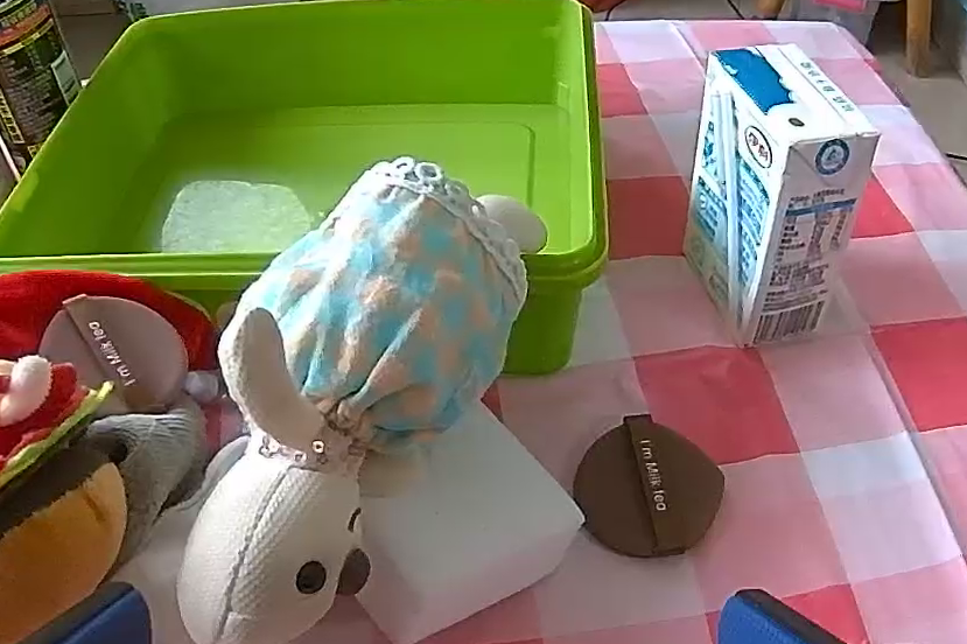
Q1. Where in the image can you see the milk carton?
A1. column 778, row 191

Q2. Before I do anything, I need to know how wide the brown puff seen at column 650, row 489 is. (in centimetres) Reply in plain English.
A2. My estimate is 5.3 centimeters.

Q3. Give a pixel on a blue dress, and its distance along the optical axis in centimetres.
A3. column 358, row 343, 21.3 centimeters

